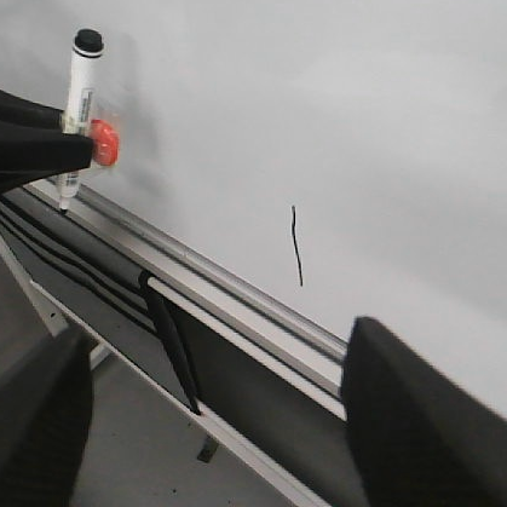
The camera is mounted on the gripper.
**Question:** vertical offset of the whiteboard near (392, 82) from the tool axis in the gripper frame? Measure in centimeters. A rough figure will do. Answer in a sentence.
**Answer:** The up/down move of the end effector in its own frame that lines it up with the whiteboard near (392, 82) is 3 centimeters up.

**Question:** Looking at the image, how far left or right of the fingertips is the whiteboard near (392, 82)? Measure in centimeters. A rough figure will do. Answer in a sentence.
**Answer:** The lateral shift required before the jaws line up with the whiteboard near (392, 82) is 7 centimeters to the right.

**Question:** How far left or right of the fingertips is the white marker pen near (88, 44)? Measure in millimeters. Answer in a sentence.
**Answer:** Laterally, the white marker pen near (88, 44) lies away from the gripper tips by 64 millimeters to the left.

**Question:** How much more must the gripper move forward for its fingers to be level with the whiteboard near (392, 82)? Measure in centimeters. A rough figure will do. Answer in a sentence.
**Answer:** Counting only the direction the gripper points, the whiteboard near (392, 82) is ahead of the jaw tips by 13 centimeters.

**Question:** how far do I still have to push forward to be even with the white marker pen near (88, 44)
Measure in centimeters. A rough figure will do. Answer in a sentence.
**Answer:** In the gripper's forward direction, the gap from the tips to the white marker pen near (88, 44) measures 21 centimeters.

